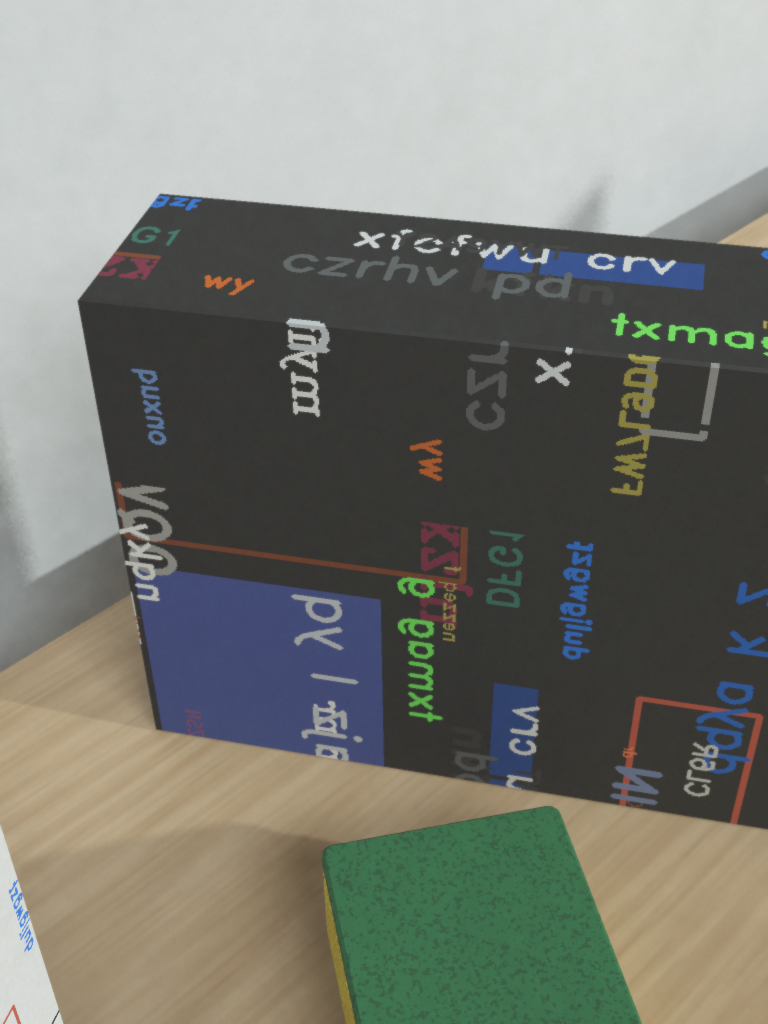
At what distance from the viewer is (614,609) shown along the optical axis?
1.181ft

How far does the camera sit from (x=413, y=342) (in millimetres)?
320

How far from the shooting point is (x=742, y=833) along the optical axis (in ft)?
1.32

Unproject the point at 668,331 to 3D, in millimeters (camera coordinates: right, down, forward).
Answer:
(68, -43, 318)

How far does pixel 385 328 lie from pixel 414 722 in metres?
0.14

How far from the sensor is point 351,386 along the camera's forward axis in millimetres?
332

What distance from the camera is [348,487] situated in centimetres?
35.3

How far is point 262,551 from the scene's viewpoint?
0.38 meters

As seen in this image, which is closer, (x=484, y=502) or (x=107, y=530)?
(x=484, y=502)

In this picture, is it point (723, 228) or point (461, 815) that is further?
point (723, 228)

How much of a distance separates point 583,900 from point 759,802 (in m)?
0.08

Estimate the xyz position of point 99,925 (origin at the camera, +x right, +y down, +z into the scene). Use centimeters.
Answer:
(-8.2, 11.9, 38.1)

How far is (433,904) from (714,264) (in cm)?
18.0

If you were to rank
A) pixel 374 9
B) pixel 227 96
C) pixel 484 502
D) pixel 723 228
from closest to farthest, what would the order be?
pixel 484 502
pixel 227 96
pixel 374 9
pixel 723 228

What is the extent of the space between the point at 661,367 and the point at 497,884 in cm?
14.0

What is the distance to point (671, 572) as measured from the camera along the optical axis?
1.141 ft

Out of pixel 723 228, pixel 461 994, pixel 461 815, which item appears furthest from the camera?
pixel 723 228

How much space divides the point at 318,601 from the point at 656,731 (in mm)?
105

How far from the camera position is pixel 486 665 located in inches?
15.13

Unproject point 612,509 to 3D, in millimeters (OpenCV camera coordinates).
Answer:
(58, -1, 339)

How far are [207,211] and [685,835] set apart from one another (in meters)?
0.23

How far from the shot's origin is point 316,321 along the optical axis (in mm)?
323

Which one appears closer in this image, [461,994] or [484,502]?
[461,994]
